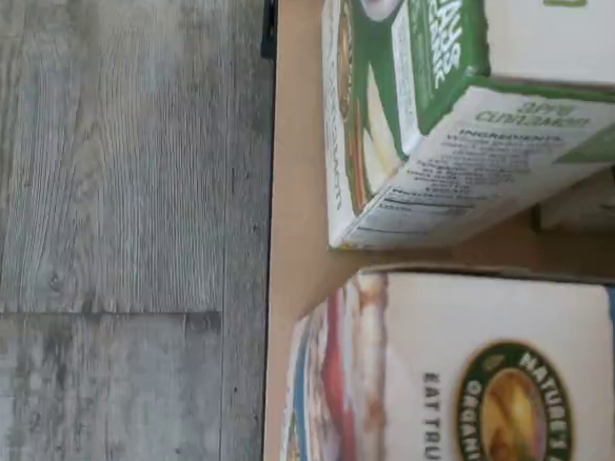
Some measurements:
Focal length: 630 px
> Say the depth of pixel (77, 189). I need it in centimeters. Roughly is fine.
approx. 40 cm
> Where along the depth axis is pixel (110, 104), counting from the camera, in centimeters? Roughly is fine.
approx. 41 cm
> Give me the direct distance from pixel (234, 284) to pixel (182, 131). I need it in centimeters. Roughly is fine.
approx. 11 cm
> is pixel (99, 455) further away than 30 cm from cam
yes
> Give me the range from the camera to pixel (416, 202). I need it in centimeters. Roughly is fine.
approx. 22 cm
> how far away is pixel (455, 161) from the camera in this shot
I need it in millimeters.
approx. 172 mm
